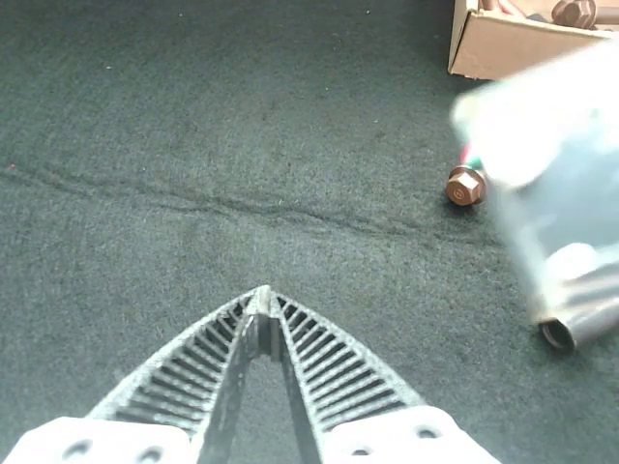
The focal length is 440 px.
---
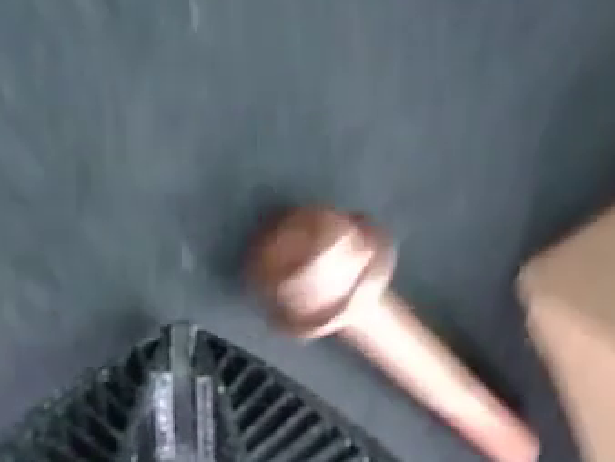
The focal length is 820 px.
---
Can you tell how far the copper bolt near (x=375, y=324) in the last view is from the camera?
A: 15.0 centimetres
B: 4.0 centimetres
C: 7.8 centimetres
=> A
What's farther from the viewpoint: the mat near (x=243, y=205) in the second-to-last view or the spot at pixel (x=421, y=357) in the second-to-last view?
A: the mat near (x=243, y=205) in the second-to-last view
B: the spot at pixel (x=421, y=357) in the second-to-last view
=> A
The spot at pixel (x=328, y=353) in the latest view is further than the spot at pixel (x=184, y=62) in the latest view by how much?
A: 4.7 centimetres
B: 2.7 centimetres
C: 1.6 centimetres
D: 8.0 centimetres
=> B
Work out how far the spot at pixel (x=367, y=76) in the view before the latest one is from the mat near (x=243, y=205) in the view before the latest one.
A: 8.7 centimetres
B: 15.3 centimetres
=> B
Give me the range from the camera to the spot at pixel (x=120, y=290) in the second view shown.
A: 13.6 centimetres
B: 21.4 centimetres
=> A
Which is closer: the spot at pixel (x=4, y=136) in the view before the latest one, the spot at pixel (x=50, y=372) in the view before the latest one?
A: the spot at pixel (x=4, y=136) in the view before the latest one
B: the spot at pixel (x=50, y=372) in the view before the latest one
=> B
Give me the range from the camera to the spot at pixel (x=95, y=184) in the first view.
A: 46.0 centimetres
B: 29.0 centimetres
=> B
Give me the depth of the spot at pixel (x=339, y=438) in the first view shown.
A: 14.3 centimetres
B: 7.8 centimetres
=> B
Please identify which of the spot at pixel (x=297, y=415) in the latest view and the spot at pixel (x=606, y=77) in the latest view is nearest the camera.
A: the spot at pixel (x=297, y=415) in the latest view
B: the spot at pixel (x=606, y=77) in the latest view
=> A
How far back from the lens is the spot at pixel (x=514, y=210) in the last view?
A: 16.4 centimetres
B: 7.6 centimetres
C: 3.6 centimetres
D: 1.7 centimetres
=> A
